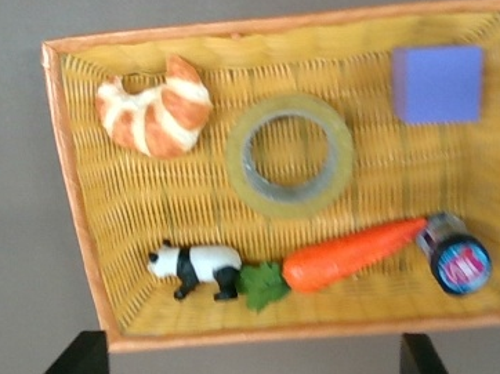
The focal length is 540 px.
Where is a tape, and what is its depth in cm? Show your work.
Pixel: (275, 200)
Edge pixels: (225, 155), (352, 155)
Size in pixels = 352 - 225 = 127 px
Real size ≈ 11.0 cm
Depth = focal length × real size / size in pixels = 540 × 11.0 / 127 = 46.8 cm
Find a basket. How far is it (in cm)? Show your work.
Pixel: (474, 170)
Edge pixels: (283, 16), (307, 336)
Size in pixels = √((307 - 283)² + (336 - 16)²) = 321 px
Real size ≈ 27.9 cm
Depth = focal length × real size / size in pixels = 540 × 27.9 / 321 = 46.9 cm
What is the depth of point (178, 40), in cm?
44.3
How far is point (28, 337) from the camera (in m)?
0.560
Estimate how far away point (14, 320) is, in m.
0.556
